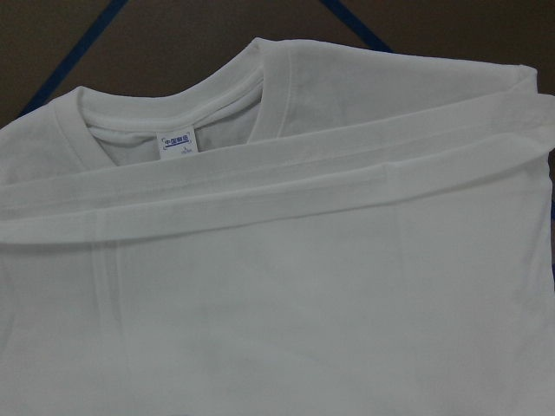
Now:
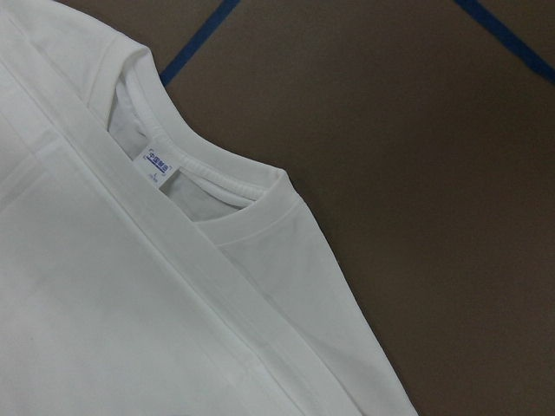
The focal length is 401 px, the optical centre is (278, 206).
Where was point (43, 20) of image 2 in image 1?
out of view
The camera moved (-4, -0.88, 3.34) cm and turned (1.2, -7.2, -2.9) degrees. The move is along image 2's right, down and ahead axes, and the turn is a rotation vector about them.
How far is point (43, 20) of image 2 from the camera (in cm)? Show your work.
In image 1: out of view, so can't triangulate
Depth by eye ≈ 32.7 cm
